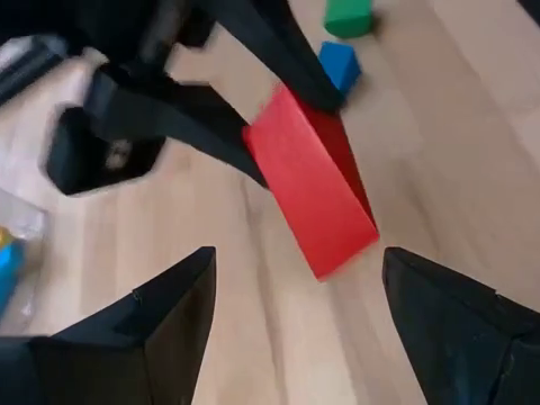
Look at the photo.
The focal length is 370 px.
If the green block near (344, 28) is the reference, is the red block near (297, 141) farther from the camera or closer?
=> closer
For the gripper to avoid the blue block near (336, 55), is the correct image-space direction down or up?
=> down
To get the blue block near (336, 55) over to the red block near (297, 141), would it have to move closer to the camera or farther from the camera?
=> closer
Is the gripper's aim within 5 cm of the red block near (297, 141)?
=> yes
